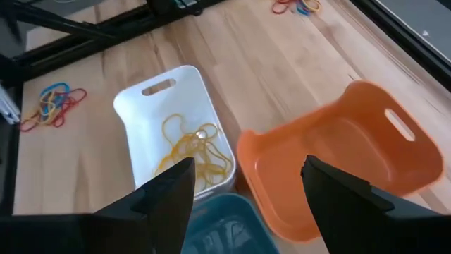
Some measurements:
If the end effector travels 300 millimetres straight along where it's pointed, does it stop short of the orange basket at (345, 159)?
no

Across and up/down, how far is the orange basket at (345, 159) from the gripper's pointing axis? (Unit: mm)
right: 156 millimetres, then down: 104 millimetres

